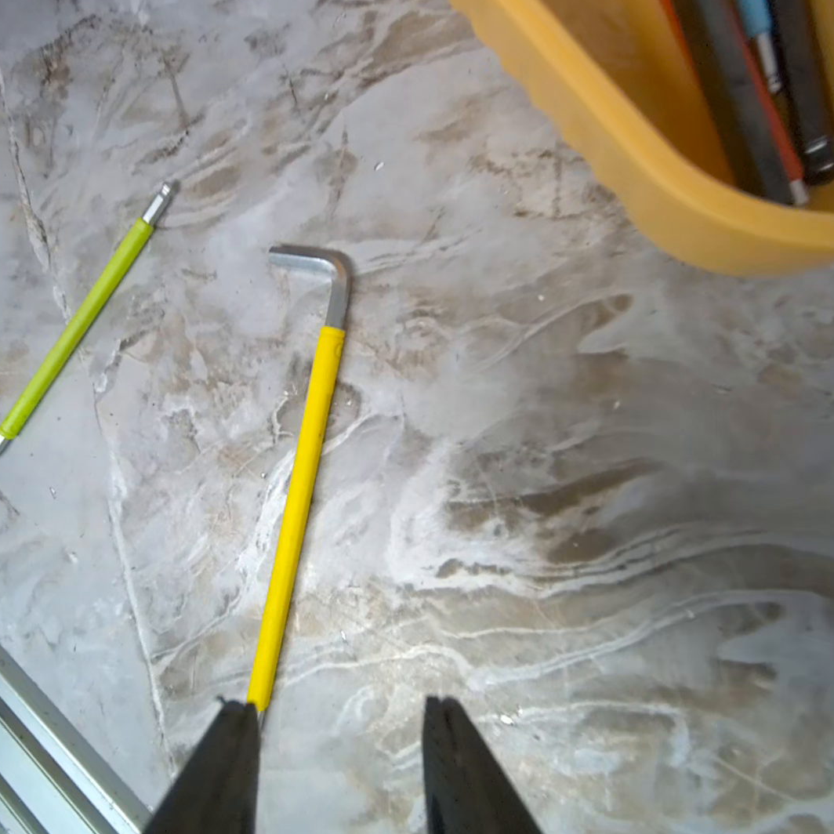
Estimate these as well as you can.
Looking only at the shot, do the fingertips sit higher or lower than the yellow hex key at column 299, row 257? lower
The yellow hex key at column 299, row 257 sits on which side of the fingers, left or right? left
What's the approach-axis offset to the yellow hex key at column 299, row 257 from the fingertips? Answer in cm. 14.6cm
